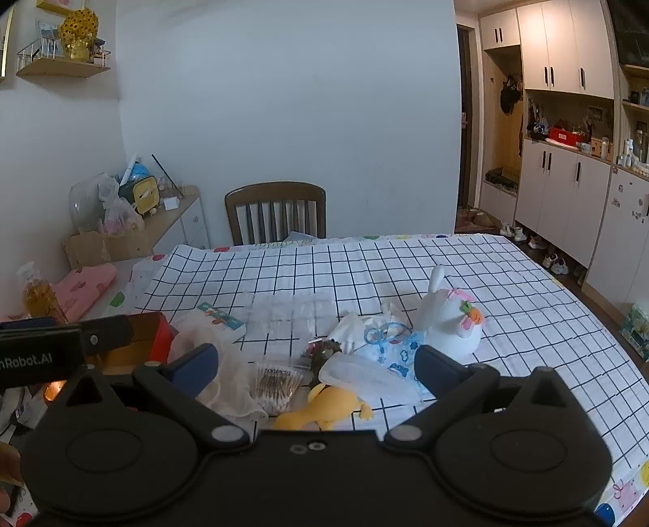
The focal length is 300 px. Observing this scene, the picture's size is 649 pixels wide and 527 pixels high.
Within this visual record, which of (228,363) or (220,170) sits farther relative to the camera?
(220,170)

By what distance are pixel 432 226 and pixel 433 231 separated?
0.030 metres

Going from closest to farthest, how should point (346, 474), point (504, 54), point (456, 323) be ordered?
point (346, 474), point (456, 323), point (504, 54)

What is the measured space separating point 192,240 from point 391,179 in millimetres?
935

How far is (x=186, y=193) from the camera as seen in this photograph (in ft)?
4.055

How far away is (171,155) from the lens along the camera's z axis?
3.896ft

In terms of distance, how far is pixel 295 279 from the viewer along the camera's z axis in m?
0.605

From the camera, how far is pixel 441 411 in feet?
0.210

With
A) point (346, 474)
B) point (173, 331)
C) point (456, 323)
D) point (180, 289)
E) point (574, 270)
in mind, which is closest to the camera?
point (346, 474)

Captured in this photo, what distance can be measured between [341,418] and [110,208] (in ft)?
2.864

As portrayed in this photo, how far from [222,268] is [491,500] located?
0.678 meters

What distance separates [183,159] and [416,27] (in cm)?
125.1

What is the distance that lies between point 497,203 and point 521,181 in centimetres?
45.6

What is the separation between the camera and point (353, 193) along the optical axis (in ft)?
4.516

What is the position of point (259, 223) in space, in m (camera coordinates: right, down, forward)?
(-0.267, -0.240, 1.340)

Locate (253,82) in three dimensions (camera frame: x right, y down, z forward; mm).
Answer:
(-276, -826, 1078)

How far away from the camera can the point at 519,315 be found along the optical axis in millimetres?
449

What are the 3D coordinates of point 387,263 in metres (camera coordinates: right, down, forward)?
(0.149, -0.029, 0.641)

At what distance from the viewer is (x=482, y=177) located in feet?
9.083

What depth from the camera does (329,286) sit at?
578 millimetres

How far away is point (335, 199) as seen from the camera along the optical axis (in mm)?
1382

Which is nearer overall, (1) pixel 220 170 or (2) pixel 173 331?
(2) pixel 173 331

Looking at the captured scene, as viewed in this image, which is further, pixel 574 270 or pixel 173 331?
pixel 574 270
